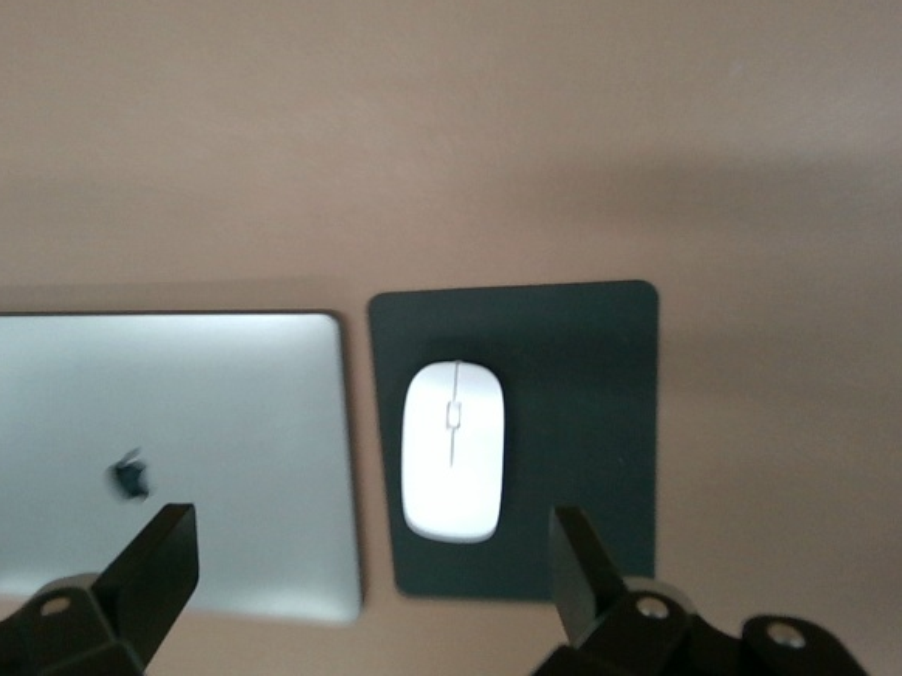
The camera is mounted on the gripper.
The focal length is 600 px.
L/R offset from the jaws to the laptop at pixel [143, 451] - left: 17 cm
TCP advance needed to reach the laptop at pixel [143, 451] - 22 cm
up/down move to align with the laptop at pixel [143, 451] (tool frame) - down: 5 cm
